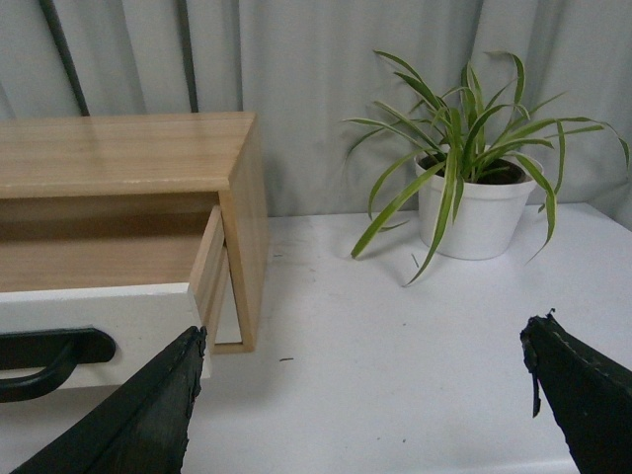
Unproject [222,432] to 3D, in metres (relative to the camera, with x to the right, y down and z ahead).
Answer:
(-0.086, 0.175, 0.360)

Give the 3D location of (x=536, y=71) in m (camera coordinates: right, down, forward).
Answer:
(0.331, -0.256, 0.586)

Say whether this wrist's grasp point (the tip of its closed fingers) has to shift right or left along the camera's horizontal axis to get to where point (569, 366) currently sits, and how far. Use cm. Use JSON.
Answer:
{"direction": "right", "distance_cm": 4.6}

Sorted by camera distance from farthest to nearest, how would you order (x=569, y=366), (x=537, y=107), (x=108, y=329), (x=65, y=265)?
1. (x=537, y=107)
2. (x=65, y=265)
3. (x=108, y=329)
4. (x=569, y=366)

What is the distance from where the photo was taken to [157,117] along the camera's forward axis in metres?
0.54

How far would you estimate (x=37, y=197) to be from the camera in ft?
1.12

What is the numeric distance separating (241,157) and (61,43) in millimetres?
352

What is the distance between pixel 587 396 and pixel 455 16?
0.60 metres

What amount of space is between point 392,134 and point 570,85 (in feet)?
0.89

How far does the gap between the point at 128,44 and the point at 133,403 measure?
0.59m

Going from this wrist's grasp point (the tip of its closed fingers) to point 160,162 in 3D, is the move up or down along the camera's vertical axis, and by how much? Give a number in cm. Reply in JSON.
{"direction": "up", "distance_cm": 9.7}

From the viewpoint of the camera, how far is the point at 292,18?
1.732ft

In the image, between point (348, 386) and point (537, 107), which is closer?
point (348, 386)

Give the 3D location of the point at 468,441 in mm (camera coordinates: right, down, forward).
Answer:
(136, 179, 348)

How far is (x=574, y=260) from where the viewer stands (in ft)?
1.90

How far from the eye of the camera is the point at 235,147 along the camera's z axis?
40.1cm

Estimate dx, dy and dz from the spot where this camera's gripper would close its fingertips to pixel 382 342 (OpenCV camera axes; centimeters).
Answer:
(6.9, 9.3, 35.2)

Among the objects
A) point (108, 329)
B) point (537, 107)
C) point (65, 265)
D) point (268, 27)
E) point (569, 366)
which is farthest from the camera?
point (537, 107)

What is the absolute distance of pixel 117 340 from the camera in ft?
0.78

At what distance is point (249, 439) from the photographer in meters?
0.35

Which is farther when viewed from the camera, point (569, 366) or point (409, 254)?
point (409, 254)

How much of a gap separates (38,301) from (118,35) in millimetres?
445

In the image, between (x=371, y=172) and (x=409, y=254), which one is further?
(x=371, y=172)

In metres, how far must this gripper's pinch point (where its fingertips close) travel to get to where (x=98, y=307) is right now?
0.18

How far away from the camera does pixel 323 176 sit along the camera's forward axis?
0.67 metres

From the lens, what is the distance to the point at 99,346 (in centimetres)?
23.5

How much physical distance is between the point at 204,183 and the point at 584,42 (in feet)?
1.89
